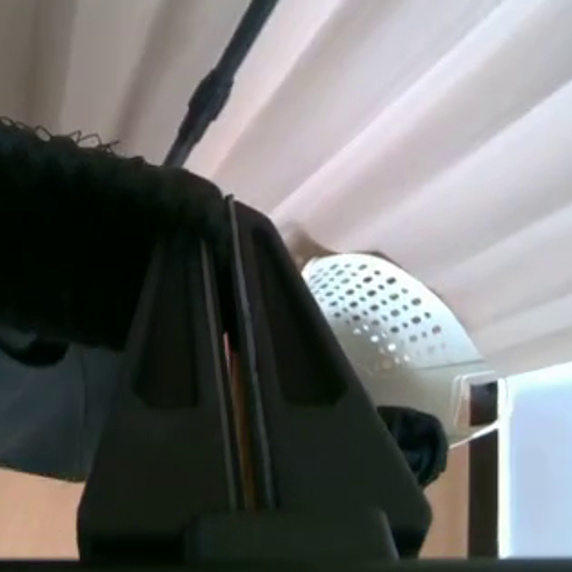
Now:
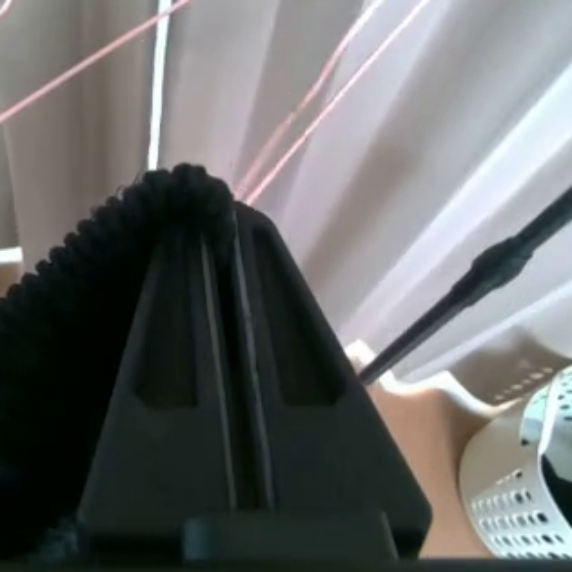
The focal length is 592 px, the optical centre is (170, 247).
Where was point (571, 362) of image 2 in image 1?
[329, 253]
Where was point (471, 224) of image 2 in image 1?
[247, 112]
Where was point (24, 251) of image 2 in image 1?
out of view
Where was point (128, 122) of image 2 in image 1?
out of view
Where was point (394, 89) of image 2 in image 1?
out of view
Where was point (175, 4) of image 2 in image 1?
out of view
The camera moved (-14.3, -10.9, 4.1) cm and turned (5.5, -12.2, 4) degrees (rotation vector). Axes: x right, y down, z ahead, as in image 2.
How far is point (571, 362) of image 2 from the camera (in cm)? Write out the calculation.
In image 1: (329, 253)
Lens distortion: small
Without the rotation = (329, 253) rotated by (-5.5, 12.2, -4) degrees = (478, 296)
Disparity in x = 478 - 571 = -93 px
Pixels from centre = 478 - 170 = 308 px
Depth = (focal length * move right - pixels from centre * move ahead) / disparity = (592 * (-14.3) - 308 * 4.1) / (-93) = (-8465.6 - 1262.8) / (-93) = -9728.4 / (-93) = 104.6 cm
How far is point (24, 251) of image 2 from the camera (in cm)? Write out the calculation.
In image 1: out of view, so can't triangulate
Estimated depth ≈ 118.1 cm
